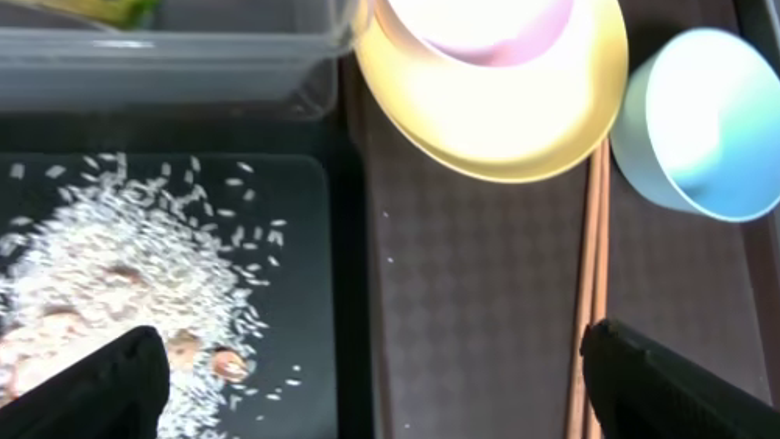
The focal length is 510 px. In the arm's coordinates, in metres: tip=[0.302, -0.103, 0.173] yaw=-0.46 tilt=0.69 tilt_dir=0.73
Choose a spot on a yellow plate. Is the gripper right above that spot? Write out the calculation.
Yellow plate: pixel (508, 122)
Where the gripper would land: (268, 292)
Gap right in the picture ≈ 0.139 m
Gap up in the picture ≈ 0.101 m
Picture right, in the arm's axes = (cos(yaw), sin(yaw)) = (cos(-0.46), sin(-0.46)) = (0.896, -0.444)
Picture up, in the arm's axes = (-sin(yaw), cos(yaw)) = (0.444, 0.896)
Move = gap right × picture right + gap up × picture up = 0.139 × (0.896, -0.444) + 0.101 × (0.444, 0.896) = (0.169, 0.029) m
Target = tip + move = (0.302, -0.103) + (0.169, 0.029) = (0.471, -0.074) m
Length of the move = √(0.169² + 0.029²) = 0.171 m
Lined up (within 0.02 m)? 0.171 ≥ 0.02, so no
